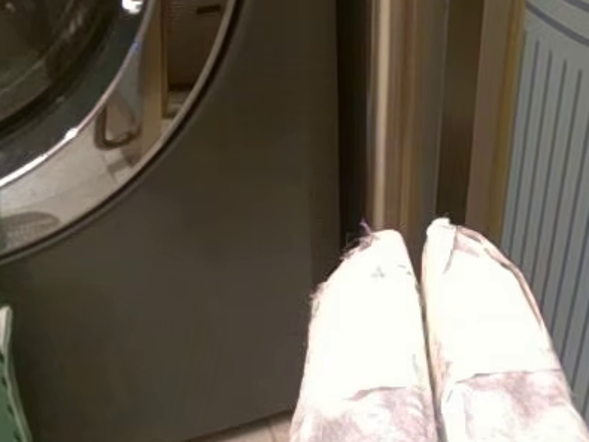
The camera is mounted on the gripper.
the point at column 275, row 363 rearward offset from the point at column 225, row 3 (inches):
9
straight-line distance the point at column 424, row 82 to the point at column 143, row 315 (inches):
23
range to the point at column 121, row 293 (inches):
33
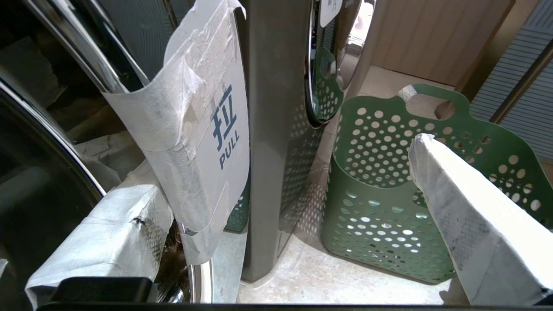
the point at column 370, row 261 rearward offset from the point at column 388, row 196 (inches):
4
straight-line distance the point at column 392, row 246 to the point at column 388, row 196 (inches):
4
range to the point at column 392, row 246 (inches):
17
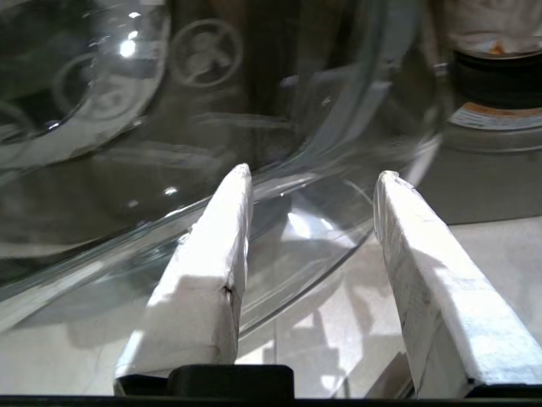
straight-line distance the point at column 341, row 327 to the point at column 483, row 187 (inches):
15
range to the point at column 341, row 327 (inches):
28
